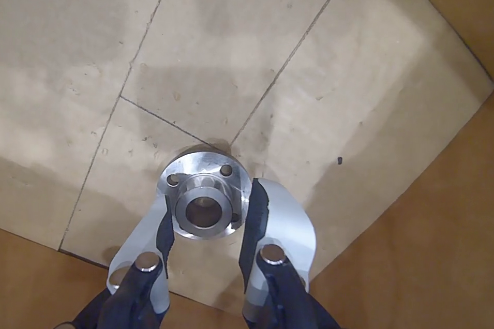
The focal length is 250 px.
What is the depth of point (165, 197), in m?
0.125
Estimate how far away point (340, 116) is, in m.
0.127
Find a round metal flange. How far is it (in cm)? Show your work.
Position in the image: (207, 187)
Edges: (189, 151), (225, 235)
Size in pixels = √((225 - 189)² + (235 - 151)²) = 91 px
Physical size ≈ 4.9 cm
Depth = focal length × physical size / size in pixels = 250 × 4.9 / 91 = 13.5 cm
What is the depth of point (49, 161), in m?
0.131
